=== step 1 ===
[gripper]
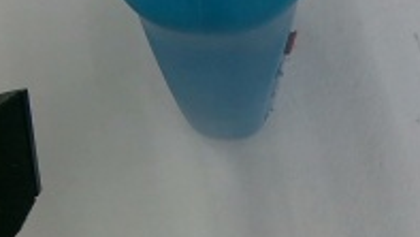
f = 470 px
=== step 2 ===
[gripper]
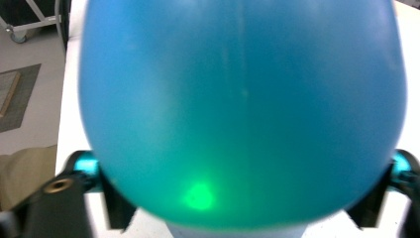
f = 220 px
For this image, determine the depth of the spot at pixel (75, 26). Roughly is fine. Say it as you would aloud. Three hundred ninety-three millimetres.
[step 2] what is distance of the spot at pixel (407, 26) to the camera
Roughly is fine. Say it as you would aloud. Three hundred twenty-two millimetres.
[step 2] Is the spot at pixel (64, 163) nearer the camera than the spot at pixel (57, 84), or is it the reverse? The spot at pixel (64, 163).
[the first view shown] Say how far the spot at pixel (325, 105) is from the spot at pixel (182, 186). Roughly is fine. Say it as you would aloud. Eighty-five millimetres.
